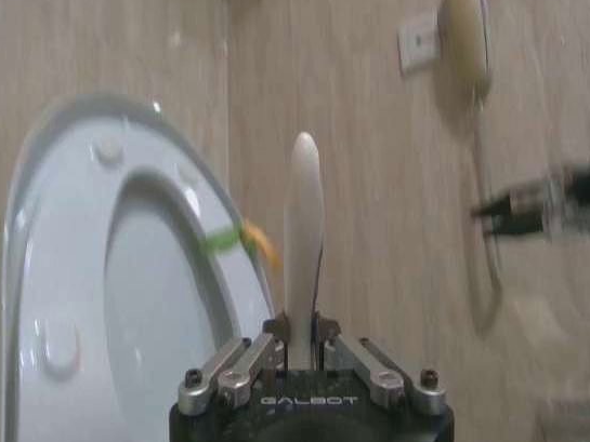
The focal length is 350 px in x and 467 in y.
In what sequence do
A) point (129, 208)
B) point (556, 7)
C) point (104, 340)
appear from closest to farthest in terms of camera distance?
point (104, 340), point (129, 208), point (556, 7)

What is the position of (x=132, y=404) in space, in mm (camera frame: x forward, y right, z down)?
(450, -210, 179)

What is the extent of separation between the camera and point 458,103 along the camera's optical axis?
2.500ft

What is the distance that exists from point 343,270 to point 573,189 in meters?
0.549

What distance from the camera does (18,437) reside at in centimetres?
29.9

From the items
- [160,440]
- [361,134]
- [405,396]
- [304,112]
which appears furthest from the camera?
[304,112]

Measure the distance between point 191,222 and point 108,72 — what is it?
44.4 cm

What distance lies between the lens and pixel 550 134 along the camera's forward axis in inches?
26.19

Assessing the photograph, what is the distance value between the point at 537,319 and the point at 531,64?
371 mm

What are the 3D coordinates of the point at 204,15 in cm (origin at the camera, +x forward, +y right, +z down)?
(110.7, -28.8, -49.1)

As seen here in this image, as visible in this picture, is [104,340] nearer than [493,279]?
Yes

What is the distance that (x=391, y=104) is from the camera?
0.848 metres

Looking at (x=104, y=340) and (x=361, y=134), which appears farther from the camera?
(x=361, y=134)

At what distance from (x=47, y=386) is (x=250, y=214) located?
0.756 meters

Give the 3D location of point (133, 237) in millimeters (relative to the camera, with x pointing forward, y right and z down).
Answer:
(515, -238, 18)

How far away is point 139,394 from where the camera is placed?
46.4cm

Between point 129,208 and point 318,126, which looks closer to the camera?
point 129,208

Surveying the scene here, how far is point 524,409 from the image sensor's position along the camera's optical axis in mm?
653

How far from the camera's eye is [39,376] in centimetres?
32.2

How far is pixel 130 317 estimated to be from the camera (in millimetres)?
484

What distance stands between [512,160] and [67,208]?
758mm

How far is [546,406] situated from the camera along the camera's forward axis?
632 mm

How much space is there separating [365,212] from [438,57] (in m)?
0.310
